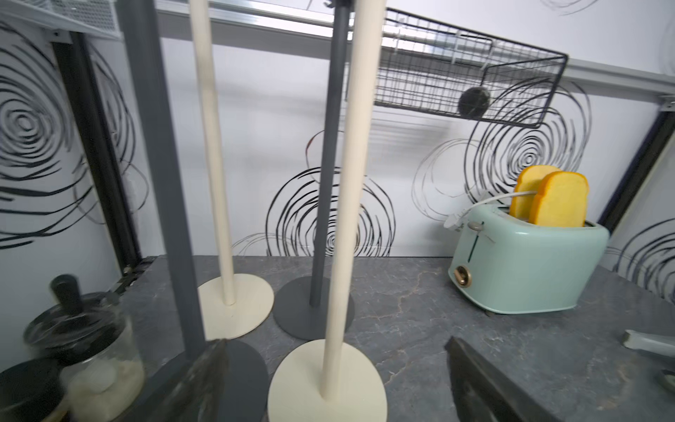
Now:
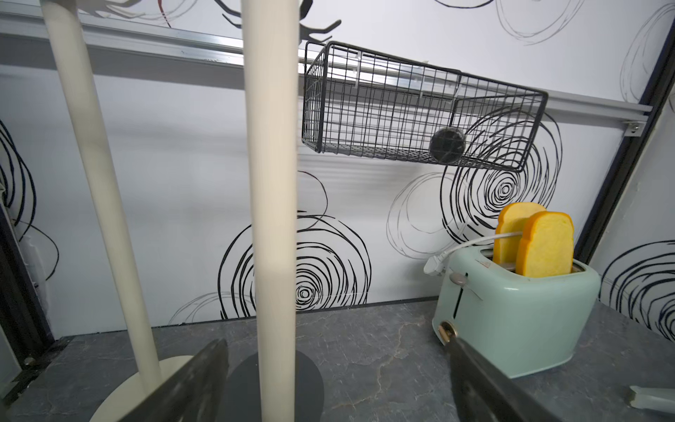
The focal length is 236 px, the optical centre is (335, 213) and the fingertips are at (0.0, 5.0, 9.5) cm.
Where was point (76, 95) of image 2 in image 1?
[201, 46]
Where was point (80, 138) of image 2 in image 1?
[201, 83]
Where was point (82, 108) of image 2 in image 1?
[205, 57]
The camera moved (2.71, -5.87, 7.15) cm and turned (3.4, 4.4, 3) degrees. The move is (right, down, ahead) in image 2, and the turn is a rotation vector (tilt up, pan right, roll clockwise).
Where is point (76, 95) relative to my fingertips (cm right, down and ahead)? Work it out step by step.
In image 1: (201, 46)
Lens distortion: small
Corrected for the turn = (201, 46) rotated by (-3.4, -4.4, -3) degrees = (173, 66)
Disparity in x = 173 - 76 = 97 px
Pixels from centre = 173 - 335 = -162 px
Depth = (focal length * move right - pixels from centre * move ahead) / disparity = (236 * 2.71 - (-162) * 7.15) / 97 = (639.56 - (-1158.3)) / 97 = 1797.86 / 97 = 18.5 cm
Right of the camera ≈ -20.4 cm
Down from the camera ≈ -8.8 cm
From the fingertips = (right, down, depth) - fingertips = (-20.4, -8.8, 18.5) - (0.0, 5.0, 9.5) = (-20.4, -13.8, 9.0) cm
If I closed now, would that point be between the fingertips? no
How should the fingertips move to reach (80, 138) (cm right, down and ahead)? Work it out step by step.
In image 1: (201, 83)
Lens distortion: small
Corrected for the turn = (201, 83) rotated by (-3.4, -4.4, -3) degrees = (174, 103)
Disparity in x = 174 - 80 = 94 px
Pixels from centre = 174 - 335 = -161 px
Depth = (focal length * move right - pixels from centre * move ahead) / disparity = (236 * 2.71 - (-161) * 7.15) / 94 = (639.56 - (-1151.15)) / 94 = 1790.71 / 94 = 19.1 cm
Right of the camera ≈ -20.7 cm
Down from the camera ≈ -5.7 cm
From the fingertips = (right, down, depth) - fingertips = (-20.7, -5.7, 19.1) - (0.0, 5.0, 9.5) = (-20.7, -10.7, 9.6) cm
If I closed now, would that point be between the fingertips? no
